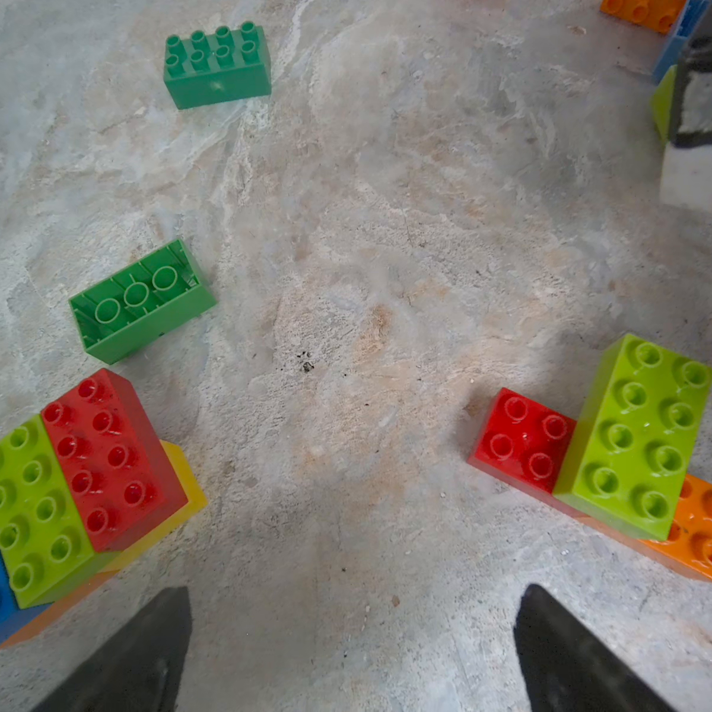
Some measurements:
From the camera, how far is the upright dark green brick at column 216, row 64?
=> 24.3 centimeters.
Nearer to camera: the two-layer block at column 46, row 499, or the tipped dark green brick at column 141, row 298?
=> The two-layer block.
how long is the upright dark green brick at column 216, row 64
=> 6.4 centimeters.
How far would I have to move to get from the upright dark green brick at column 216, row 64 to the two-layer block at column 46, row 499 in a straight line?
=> 24.1 centimeters.
